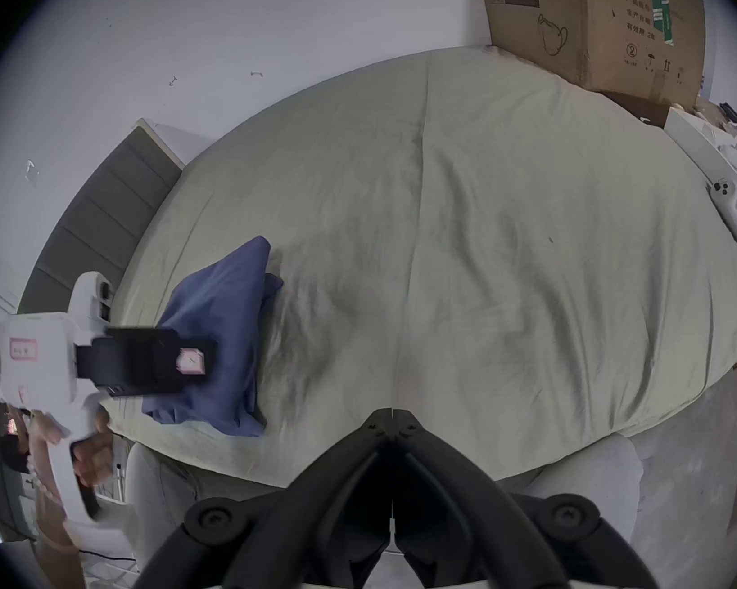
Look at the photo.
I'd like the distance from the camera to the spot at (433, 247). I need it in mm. 236 mm
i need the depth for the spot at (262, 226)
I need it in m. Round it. 0.36 m
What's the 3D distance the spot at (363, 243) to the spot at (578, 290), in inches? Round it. 8 in
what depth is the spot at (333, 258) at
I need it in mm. 273 mm
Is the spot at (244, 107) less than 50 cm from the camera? no
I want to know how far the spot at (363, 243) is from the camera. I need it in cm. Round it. 27 cm
